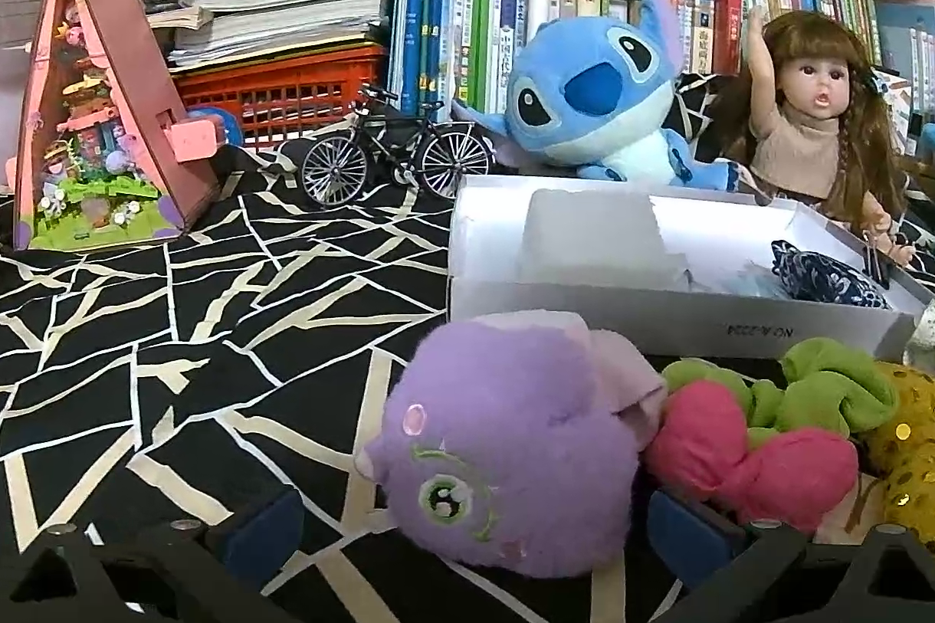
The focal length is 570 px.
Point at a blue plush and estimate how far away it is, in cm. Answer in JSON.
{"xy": [591, 86], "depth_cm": 40.5}
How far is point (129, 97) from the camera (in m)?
0.354
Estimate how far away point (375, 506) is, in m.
0.181
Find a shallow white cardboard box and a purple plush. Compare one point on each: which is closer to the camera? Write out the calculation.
Shallow white cardboard box: pixel (719, 231), depth ≈ 43.2 cm
Purple plush: pixel (502, 459), depth ≈ 14.9 cm
Compare the depths: 14.9 < 43.2
Closer: purple plush
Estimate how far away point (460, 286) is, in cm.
25.2
